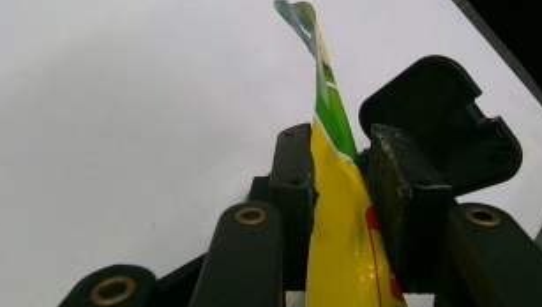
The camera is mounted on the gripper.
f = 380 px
(1) need distance the surface at (6, 138) to the surface at (389, 180)
Use a full sentence.
Solution: From the surface at (6, 138) to the surface at (389, 180) it is 256 millimetres.
(2) Find out if the surface at (165, 150) is farther than 120 millimetres from the camera
Solution: yes
(3) What's the distance to the surface at (271, 36) from the camera position? Use a full sentence.
Solution: From where the picture was taken, the surface at (271, 36) is about 335 millimetres away.
